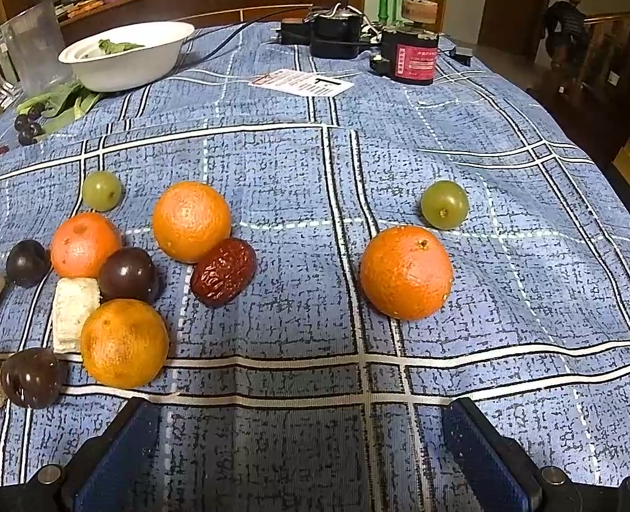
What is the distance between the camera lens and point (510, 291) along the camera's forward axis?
0.464 feet

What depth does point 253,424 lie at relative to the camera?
0.10m

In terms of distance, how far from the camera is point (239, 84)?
288mm

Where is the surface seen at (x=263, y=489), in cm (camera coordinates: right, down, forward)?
(-1.5, 7.2, 8.8)

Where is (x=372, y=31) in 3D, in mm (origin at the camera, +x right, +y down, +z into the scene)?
(69, -267, 343)

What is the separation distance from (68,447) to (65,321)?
4.9 cm

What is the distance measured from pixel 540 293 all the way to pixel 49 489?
19.6 cm

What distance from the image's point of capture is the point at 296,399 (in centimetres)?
11.0

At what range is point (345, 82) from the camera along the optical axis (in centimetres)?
29.0

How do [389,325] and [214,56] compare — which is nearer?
[389,325]

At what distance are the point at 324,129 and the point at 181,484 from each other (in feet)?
0.61

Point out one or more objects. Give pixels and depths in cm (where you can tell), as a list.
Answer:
- card (302,81): 28.9 cm
- white bowl (125,55): 24.8 cm
- red jar (412,61): 28.5 cm
- glass jug (32,49)
- blue checked tablecloth (502,148): 22.1 cm
- red date (224,272): 12.5 cm

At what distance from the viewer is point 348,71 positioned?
0.31 metres

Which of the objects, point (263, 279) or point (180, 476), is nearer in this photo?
point (180, 476)

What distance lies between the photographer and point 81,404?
10.1 cm

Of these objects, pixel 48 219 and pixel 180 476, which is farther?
pixel 48 219

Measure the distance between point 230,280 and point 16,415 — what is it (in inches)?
4.54

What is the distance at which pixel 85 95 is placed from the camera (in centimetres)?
30.1
